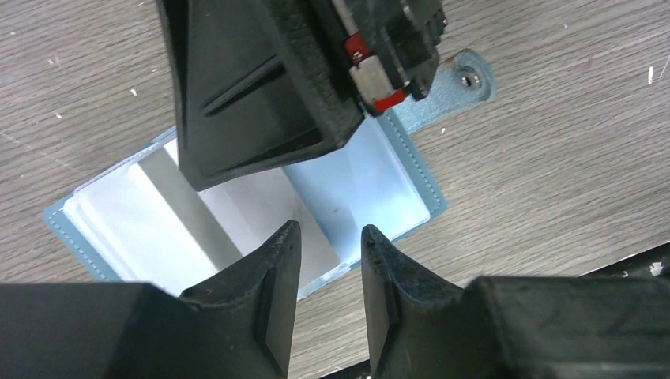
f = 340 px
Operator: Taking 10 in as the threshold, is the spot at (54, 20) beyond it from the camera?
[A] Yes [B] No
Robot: [B] No
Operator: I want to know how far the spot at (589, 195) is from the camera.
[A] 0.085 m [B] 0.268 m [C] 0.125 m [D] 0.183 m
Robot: [D] 0.183 m
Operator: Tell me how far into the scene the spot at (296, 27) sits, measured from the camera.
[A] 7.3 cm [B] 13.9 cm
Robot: [A] 7.3 cm
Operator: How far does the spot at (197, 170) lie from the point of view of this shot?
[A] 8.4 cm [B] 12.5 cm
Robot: [B] 12.5 cm
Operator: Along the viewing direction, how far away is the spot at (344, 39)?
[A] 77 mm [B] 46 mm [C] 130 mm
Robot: [A] 77 mm
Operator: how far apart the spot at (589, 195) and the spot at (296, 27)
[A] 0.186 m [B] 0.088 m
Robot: [A] 0.186 m
